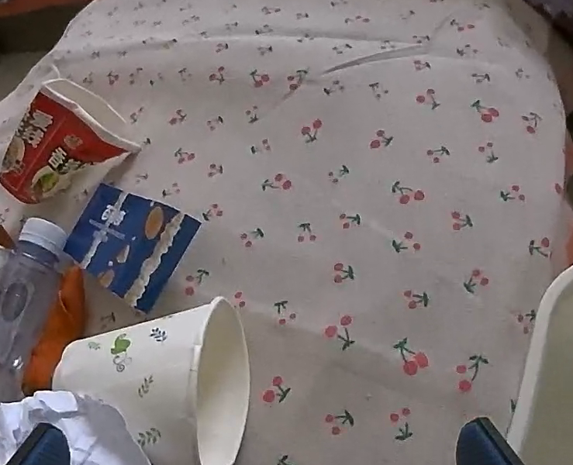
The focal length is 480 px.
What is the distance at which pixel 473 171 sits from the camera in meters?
0.24

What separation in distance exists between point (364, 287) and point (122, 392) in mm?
123

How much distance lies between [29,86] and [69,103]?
23.3 cm

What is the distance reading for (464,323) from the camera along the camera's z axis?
0.674 ft

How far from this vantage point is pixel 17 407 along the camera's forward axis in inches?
7.01

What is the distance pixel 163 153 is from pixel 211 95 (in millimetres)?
55

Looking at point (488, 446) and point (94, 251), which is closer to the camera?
point (488, 446)

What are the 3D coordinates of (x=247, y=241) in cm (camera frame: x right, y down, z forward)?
(-2.2, 0.5, 26.7)

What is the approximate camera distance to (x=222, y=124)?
1.060 ft

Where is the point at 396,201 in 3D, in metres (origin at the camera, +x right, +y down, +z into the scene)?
(0.058, -0.017, 0.248)

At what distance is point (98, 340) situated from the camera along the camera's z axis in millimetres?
211

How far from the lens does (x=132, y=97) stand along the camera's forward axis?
0.37m

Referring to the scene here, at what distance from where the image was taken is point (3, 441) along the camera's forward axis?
0.17 m

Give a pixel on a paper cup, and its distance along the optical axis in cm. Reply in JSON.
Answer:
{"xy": [165, 380], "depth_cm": 18.1}

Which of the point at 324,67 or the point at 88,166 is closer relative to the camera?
the point at 324,67

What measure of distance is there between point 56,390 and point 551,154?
0.935 ft

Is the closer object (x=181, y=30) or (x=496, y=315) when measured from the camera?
(x=496, y=315)

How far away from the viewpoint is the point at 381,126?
27.6cm
